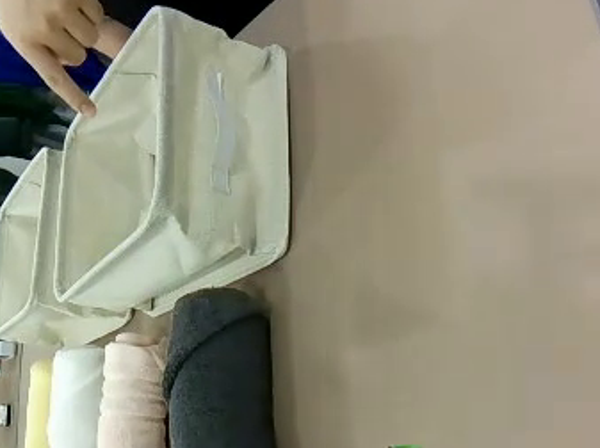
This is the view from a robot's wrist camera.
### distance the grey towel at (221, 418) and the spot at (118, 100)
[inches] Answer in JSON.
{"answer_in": 15.3}

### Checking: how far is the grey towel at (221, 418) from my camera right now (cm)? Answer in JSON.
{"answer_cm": 46.9}

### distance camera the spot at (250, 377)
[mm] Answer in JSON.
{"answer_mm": 494}

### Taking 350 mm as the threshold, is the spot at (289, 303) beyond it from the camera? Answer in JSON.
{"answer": true}

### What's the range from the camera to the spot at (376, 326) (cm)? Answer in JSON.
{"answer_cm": 44.7}

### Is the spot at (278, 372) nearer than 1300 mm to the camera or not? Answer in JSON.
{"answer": true}

